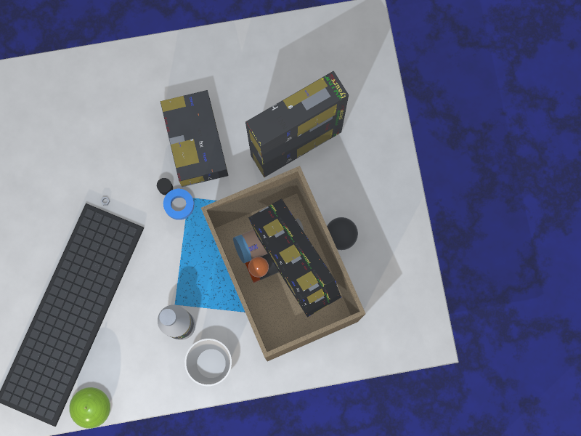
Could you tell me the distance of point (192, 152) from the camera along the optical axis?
2.10 metres

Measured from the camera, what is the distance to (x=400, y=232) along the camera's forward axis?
2.14 m

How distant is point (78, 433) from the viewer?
273.4 centimetres

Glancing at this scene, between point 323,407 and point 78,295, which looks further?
point 323,407

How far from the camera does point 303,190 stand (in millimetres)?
1981

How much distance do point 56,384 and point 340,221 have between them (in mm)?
652

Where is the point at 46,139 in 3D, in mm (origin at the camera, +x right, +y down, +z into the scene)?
(-511, -165, 2169)

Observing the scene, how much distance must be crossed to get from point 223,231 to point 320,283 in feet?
1.12

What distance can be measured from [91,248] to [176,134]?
29.0 centimetres

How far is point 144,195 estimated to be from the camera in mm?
2149

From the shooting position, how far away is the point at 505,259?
281.1 centimetres

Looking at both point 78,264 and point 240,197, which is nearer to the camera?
point 240,197

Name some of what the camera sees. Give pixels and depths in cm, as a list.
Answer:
- box [194,138]: 210.2 cm
- ball [258,267]: 201.4 cm

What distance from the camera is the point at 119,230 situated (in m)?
2.12

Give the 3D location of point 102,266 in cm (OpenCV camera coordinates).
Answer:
(-38.3, 9.8, 210.7)

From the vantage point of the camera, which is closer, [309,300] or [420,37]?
[309,300]

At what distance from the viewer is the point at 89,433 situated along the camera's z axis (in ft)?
8.97

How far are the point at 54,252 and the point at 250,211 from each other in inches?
16.12
